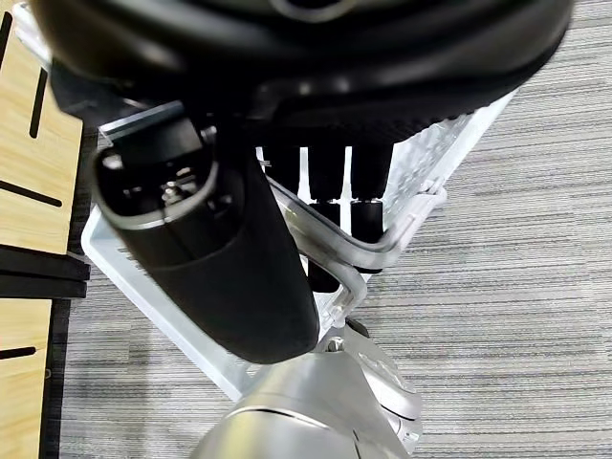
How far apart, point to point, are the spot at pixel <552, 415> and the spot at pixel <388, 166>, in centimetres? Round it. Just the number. 67
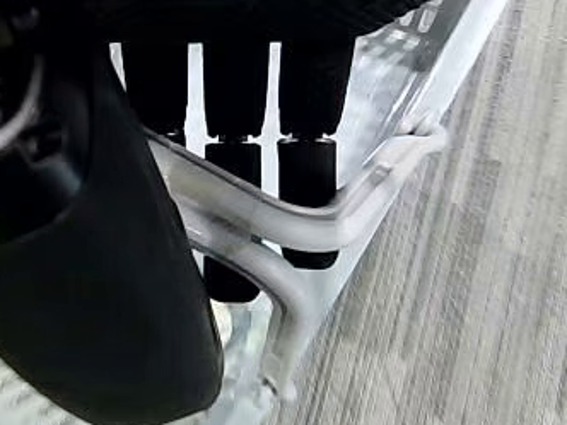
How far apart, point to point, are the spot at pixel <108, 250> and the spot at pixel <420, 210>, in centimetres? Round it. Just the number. 63
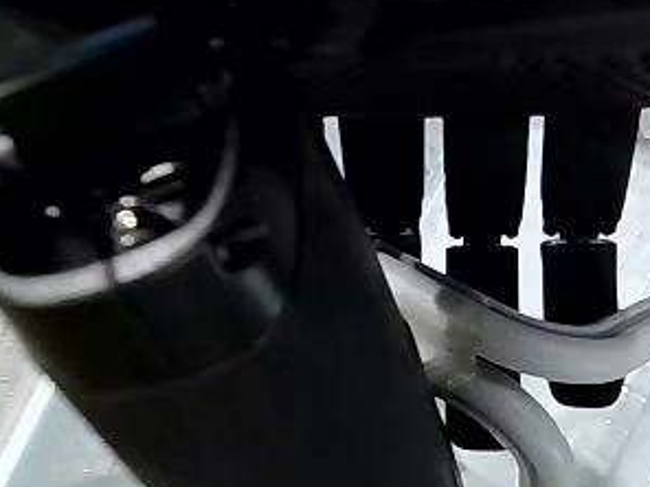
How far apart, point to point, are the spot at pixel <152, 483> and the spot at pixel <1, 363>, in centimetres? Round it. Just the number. 81
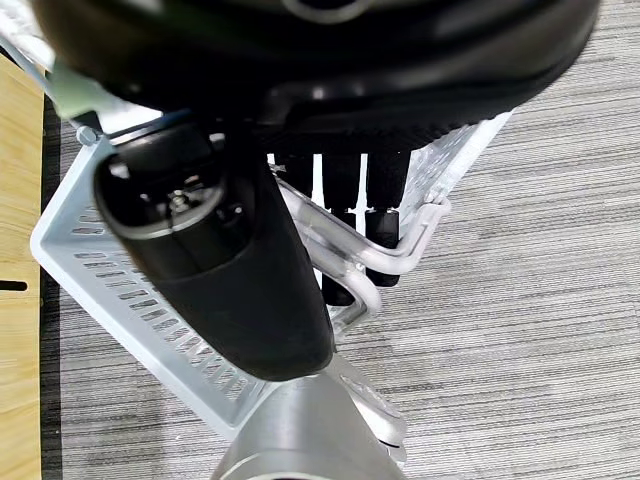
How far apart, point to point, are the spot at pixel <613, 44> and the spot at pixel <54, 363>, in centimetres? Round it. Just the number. 135
